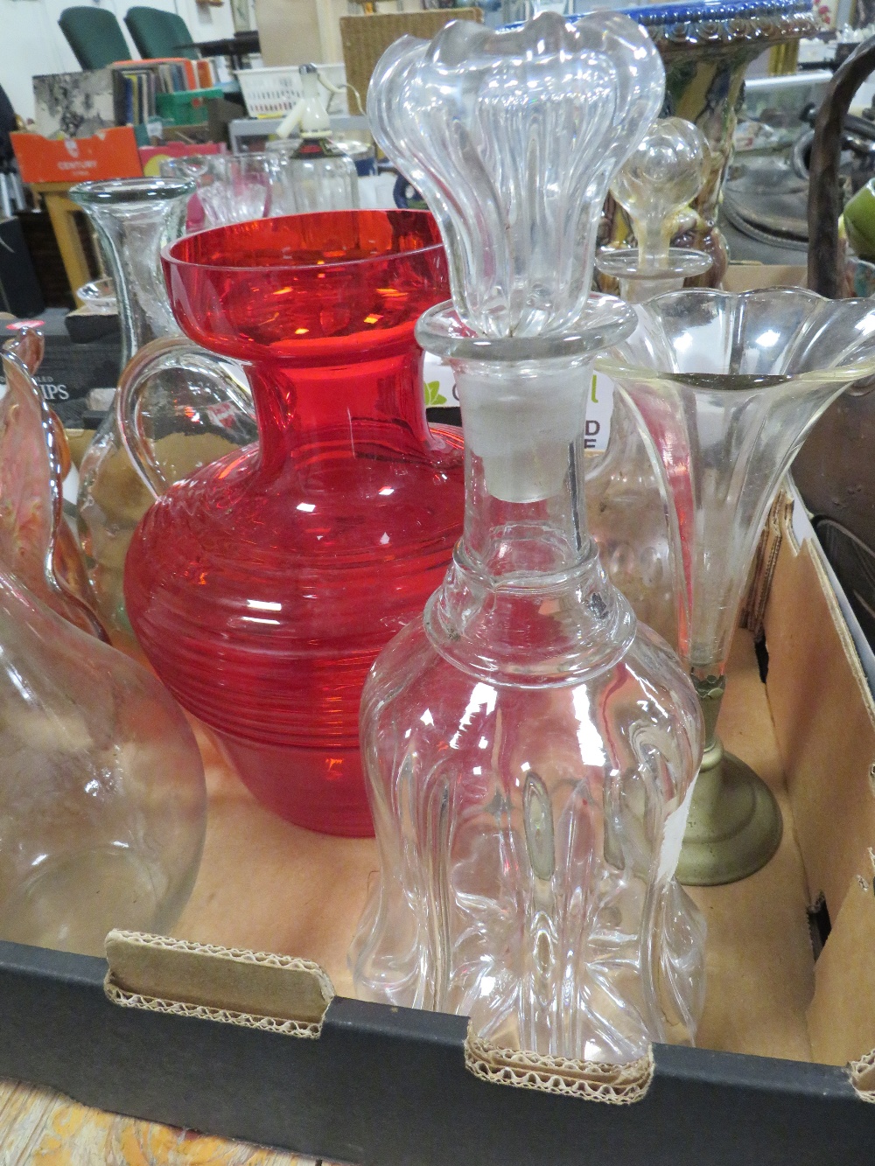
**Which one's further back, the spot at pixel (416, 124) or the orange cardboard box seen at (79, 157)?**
the orange cardboard box seen at (79, 157)

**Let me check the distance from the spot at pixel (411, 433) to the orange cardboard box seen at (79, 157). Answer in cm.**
about 268.4 cm

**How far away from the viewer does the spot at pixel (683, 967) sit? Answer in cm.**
about 145.2 cm

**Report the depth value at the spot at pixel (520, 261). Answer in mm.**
about 1152 mm

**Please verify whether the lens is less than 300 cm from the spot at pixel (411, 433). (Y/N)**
Y

